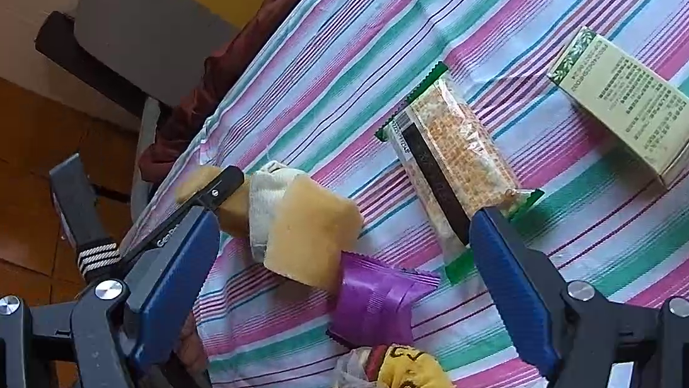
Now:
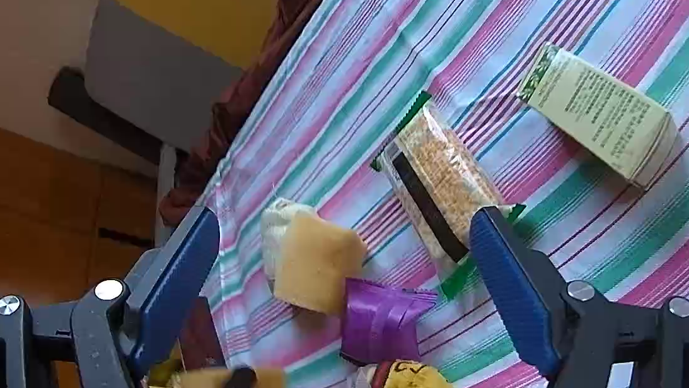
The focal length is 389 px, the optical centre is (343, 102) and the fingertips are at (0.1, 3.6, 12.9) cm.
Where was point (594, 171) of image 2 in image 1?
[616, 165]
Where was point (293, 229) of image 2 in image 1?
[289, 196]
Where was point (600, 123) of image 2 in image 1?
[635, 114]
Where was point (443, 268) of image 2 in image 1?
[450, 249]
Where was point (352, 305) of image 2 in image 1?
[348, 281]
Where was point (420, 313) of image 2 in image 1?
[421, 295]
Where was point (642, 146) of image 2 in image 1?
[676, 142]
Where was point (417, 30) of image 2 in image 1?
[436, 0]
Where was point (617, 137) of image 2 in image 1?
[652, 131]
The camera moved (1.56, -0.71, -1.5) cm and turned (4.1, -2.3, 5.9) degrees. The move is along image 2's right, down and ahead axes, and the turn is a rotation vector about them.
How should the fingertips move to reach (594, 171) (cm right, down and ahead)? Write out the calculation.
In image 1: (616, 165)
Lens distortion: too large to triangulate
Depth by eye ≈ 15.1 cm
Right of the camera ≈ 11.6 cm
Down from the camera ≈ 3.2 cm
Offset = (right, down, depth) − fingertips = (11.6, 3.2, 15.1) − (0.1, 3.6, 12.9) = (11.5, -0.4, 2.2) cm
Between the fingers? no
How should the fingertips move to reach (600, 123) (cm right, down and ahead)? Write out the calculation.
In image 1: (635, 114)
Lens distortion: too large to triangulate
Depth by eye ≈ 12.8 cm
Right of the camera ≈ 10.1 cm
Down from the camera ≈ 0.8 cm
Offset = (right, down, depth) − fingertips = (10.1, 0.8, 12.8) − (0.1, 3.6, 12.9) = (10.0, -2.8, -0.1) cm
Between the fingers? no
